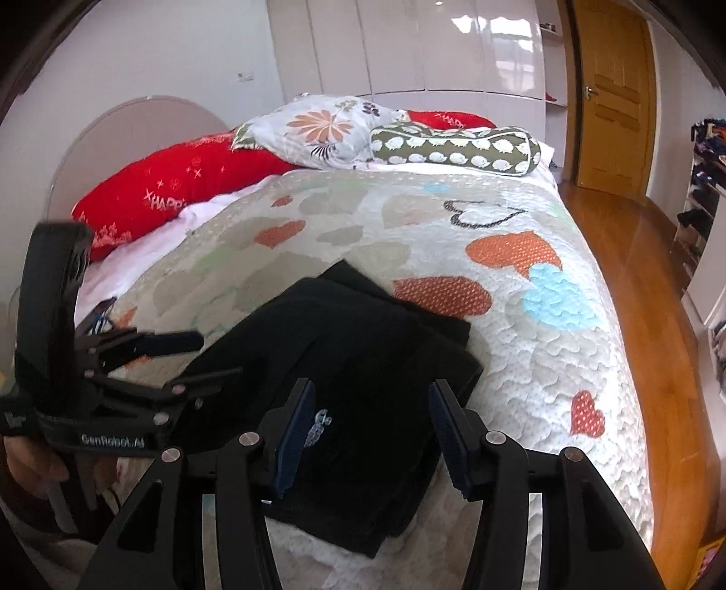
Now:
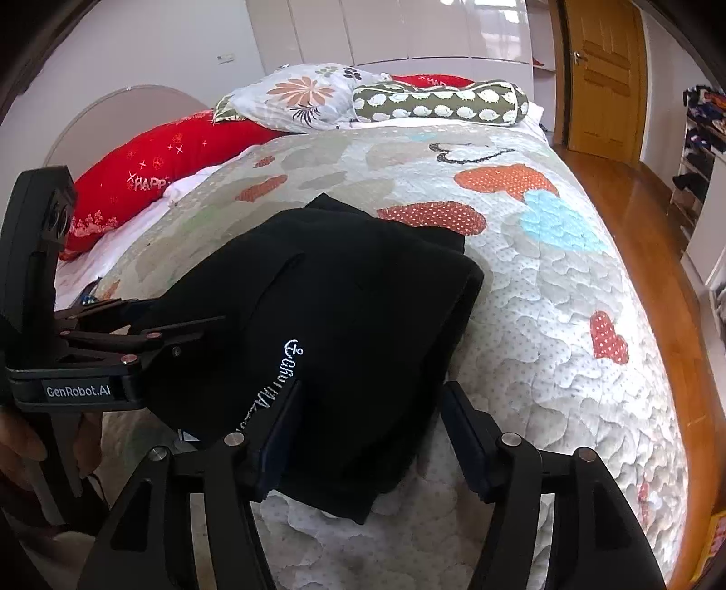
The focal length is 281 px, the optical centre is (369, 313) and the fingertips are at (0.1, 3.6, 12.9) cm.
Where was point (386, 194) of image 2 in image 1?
[401, 263]
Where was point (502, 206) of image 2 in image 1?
[508, 283]
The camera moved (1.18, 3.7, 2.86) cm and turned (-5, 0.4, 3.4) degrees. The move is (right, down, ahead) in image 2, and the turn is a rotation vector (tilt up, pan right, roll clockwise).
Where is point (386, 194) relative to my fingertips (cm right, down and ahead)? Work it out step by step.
Match in image 1: (401, 263)
Lens distortion: too large to triangulate
Estimated depth ≈ 26.2 cm
Right of the camera ≈ 1.6 cm
Down from the camera ≈ -11.8 cm
Offset = (right, down, depth) − fingertips = (1.6, -11.8, 26.2) − (0.1, 3.6, 12.9) = (1.5, -15.4, 13.3) cm
Between the fingers? no
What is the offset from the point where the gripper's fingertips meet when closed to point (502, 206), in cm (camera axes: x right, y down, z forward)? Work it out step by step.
Match in image 1: (508, 283)
Lens distortion: too large to triangulate
Estimated depth ≈ 21.9 cm
Right of the camera ≈ 11.9 cm
Down from the camera ≈ -9.6 cm
Offset = (right, down, depth) − fingertips = (11.9, -9.6, 21.9) − (0.1, 3.6, 12.9) = (11.8, -13.2, 9.0) cm
Between the fingers? no
